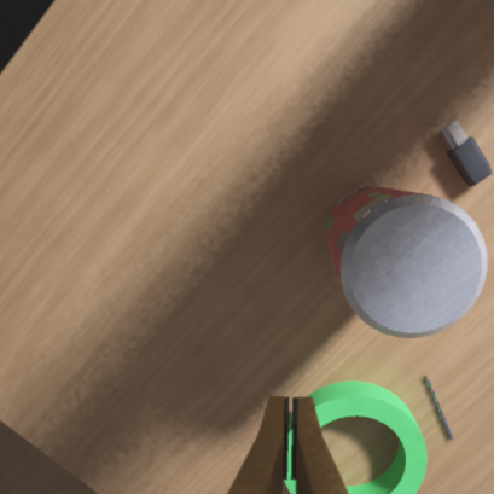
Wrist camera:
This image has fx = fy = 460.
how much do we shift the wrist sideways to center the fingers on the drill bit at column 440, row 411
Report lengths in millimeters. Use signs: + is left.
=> -112
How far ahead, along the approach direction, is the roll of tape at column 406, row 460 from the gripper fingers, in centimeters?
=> 15.6
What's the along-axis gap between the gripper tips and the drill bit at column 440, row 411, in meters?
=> 0.178
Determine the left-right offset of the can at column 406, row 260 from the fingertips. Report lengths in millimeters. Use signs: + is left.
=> -50
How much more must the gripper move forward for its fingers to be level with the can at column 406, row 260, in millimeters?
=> 60
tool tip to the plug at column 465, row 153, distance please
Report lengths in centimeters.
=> 22.2
